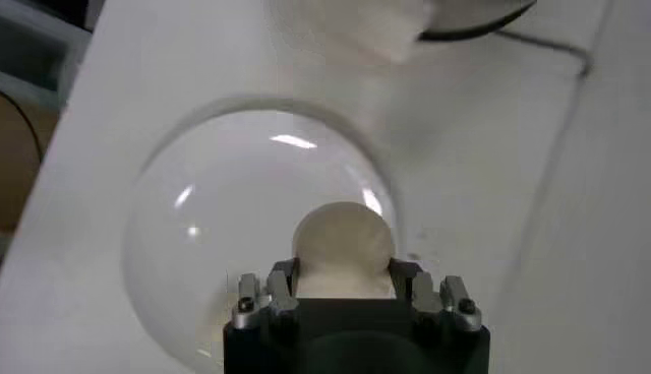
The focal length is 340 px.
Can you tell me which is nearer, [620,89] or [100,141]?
[100,141]

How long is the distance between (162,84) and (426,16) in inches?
11.54

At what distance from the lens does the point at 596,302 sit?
0.495 metres

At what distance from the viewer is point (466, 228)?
1.547ft

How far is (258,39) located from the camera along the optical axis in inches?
15.52

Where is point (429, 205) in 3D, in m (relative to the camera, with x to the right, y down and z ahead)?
(0.135, 0.020, 0.454)

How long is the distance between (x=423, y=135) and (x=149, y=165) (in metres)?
0.338

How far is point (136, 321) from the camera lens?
38.8 centimetres

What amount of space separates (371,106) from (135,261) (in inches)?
12.96

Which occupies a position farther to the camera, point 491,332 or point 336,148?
point 491,332

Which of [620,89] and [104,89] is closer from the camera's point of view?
[104,89]

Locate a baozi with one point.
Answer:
[343,239]

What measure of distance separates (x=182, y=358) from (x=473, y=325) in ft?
1.215

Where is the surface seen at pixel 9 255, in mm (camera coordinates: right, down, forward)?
(-339, 69, 356)

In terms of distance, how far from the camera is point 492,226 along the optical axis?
0.481 meters

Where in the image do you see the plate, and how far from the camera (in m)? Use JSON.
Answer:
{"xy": [204, 234], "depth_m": 0.388}

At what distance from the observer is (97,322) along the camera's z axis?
378 mm

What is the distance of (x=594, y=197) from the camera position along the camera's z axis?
47.9 cm

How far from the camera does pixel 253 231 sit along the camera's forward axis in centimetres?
40.0
